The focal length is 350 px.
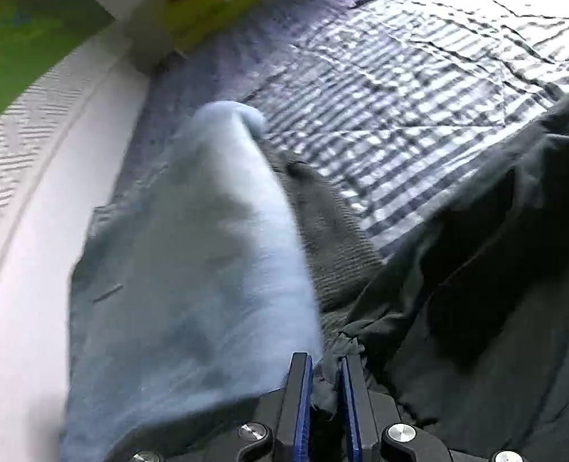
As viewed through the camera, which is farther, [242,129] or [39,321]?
[39,321]

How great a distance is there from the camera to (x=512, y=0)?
0.32m

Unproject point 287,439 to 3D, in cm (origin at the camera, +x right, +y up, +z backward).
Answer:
(0.0, -4.4, -6.6)

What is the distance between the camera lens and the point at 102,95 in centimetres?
92.6

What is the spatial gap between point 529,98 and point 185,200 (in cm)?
30.0

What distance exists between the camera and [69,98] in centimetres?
77.6

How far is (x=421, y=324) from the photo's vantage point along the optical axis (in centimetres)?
16.0

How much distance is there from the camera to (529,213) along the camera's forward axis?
5.36 inches

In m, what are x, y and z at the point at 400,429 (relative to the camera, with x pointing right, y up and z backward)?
(0.024, -0.043, -0.064)

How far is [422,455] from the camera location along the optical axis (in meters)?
0.06

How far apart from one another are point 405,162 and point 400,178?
0.058ft

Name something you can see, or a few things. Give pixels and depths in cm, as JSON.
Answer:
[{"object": "striped bed", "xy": [438, 71], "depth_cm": 32.4}]

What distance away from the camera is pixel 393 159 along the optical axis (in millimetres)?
303

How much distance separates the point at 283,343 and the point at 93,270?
26.0cm

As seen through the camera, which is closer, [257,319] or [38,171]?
[257,319]

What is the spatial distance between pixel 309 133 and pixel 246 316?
285mm

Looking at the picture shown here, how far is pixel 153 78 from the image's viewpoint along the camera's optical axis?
1.29 meters

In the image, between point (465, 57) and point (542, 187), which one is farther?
point (465, 57)
